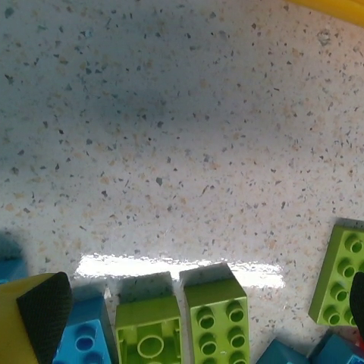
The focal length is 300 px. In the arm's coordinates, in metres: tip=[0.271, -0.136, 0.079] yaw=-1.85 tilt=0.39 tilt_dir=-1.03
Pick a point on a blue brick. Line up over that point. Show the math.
Blue brick: at (84, 342)
Where the gripper would land: (176, 221)
Gap right in the picture ≈ -0.050 m
Gap up in the picture ≈ -0.052 m
Picture right, in the arm's axes = (cos(yaw), sin(yaw)) = (cos(-1.85), sin(-1.85)) = (-0.276, -0.961)
Picture up, in the arm's axes = (-sin(yaw), cos(yaw)) = (0.961, -0.276)
Move = gap right × picture right + gap up × picture up = -0.050 × (-0.276, -0.961) + (-0.052) × (0.961, -0.276) = (-0.036, 0.062) m
Target = tip + move = (0.271, -0.136) + (-0.036, 0.062) = (0.235, -0.074) m
Distance to move = √((-0.036)² + 0.062²) = 0.072 m
Lined up before the move (within 0.02 m)? 0.072 ≥ 0.02, so no
